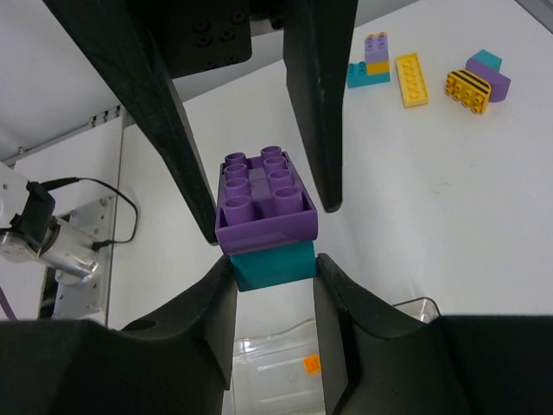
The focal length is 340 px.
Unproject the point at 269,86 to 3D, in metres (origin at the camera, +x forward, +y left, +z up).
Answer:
(0.588, 0.020, 0.215)

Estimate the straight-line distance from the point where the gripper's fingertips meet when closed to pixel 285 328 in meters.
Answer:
0.261

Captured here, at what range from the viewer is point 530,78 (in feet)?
1.414

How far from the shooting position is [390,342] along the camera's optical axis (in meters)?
0.048

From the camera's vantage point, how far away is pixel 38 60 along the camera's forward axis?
24.09 inches

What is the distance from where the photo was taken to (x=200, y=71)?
0.149 m

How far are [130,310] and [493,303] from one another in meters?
0.439

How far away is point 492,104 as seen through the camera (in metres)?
0.432

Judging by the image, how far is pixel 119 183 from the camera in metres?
0.593

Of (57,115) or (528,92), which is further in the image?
(57,115)

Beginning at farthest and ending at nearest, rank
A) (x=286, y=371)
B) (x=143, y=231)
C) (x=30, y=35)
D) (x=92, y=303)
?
(x=30, y=35), (x=143, y=231), (x=92, y=303), (x=286, y=371)

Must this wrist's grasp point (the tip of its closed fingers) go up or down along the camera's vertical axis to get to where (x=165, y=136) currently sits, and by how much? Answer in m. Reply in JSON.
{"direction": "up", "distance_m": 0.046}

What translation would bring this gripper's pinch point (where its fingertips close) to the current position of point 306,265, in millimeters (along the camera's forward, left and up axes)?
(-26, -11, 3)

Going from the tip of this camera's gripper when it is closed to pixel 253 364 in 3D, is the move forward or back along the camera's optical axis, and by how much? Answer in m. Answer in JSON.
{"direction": "forward", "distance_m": 0.228}

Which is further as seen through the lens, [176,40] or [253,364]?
[253,364]

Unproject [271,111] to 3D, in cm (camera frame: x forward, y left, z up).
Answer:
(55.5, 1.5, 16.0)

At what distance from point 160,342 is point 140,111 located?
74mm

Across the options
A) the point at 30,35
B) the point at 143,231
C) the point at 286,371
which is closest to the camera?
the point at 286,371

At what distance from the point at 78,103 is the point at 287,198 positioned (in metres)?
0.757

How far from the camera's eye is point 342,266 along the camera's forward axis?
39.6 centimetres

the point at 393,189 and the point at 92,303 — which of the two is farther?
the point at 92,303

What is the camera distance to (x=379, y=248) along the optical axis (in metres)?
0.392

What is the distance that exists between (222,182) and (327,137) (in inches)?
1.72

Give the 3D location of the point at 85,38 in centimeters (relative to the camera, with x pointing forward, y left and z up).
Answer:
(8.8, 5.1, 4.5)

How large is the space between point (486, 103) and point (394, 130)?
0.365ft

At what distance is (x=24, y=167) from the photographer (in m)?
0.701

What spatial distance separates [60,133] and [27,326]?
879 mm
